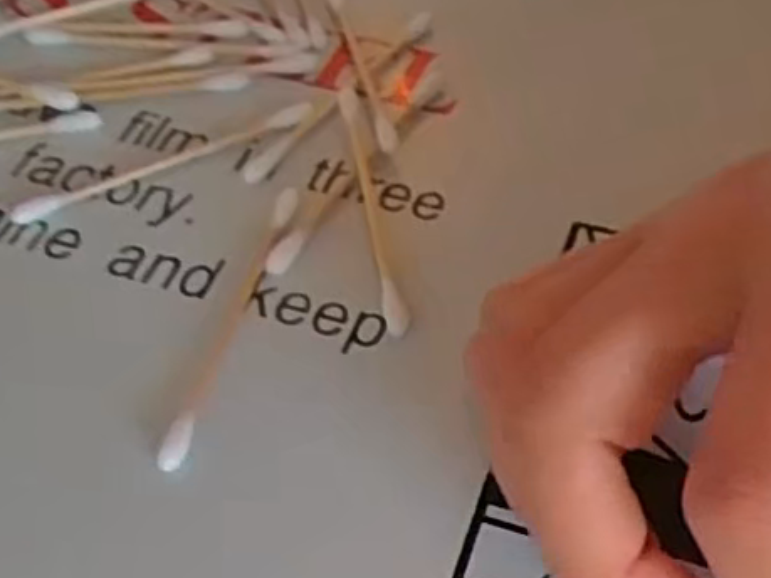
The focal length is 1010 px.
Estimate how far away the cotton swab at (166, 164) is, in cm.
23.4
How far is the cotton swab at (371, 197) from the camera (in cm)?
22.6
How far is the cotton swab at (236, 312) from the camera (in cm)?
20.6
